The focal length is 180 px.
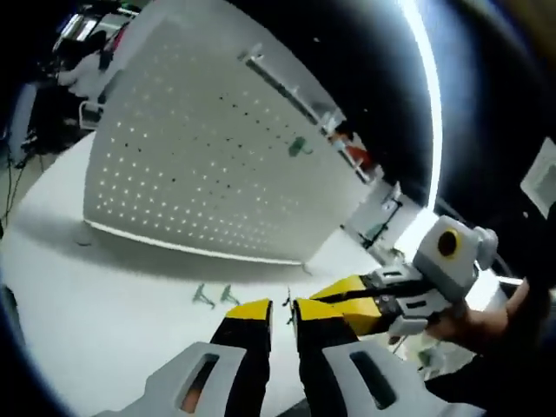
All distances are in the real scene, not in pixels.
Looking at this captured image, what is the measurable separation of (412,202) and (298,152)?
5.49 metres

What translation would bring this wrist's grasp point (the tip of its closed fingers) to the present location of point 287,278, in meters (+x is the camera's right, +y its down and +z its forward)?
(0.022, 0.150, 0.417)

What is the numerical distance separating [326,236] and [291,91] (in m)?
2.24

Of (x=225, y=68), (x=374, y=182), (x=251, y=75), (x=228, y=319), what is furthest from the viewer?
(x=374, y=182)

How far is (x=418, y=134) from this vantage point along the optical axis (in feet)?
8.00

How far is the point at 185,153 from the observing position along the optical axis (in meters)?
0.26

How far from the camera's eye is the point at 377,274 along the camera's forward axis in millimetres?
146

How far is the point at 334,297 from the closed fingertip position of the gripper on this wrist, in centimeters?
4.4

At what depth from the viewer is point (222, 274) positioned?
0.39 metres

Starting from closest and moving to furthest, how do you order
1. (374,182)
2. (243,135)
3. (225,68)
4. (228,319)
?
1. (228,319)
2. (225,68)
3. (243,135)
4. (374,182)

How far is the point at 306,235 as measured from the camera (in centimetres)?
57.4

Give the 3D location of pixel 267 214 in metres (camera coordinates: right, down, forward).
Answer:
(-0.032, 0.003, 0.432)

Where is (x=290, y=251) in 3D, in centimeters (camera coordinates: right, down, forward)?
(3.1, 12.4, 58.3)

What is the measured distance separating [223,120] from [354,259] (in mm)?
1295

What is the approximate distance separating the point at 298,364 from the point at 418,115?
338.5 cm

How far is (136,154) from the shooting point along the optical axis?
0.691 feet

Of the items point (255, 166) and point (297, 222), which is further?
point (297, 222)

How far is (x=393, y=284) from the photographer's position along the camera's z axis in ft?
0.43

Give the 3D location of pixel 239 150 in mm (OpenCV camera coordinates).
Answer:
(-72, -108, 304)

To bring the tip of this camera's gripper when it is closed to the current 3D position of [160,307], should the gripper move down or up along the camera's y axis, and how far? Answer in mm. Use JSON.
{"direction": "down", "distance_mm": 102}

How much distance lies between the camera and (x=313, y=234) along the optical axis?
59.0 cm

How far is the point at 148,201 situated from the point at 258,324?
0.30m

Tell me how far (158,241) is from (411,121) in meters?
3.57

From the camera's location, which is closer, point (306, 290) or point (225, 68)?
point (225, 68)

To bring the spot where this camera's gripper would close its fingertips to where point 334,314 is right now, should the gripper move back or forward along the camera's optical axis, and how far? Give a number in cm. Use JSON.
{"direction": "back", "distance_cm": 4.5}

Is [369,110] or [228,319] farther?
[369,110]

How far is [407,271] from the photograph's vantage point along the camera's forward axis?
0.15 meters
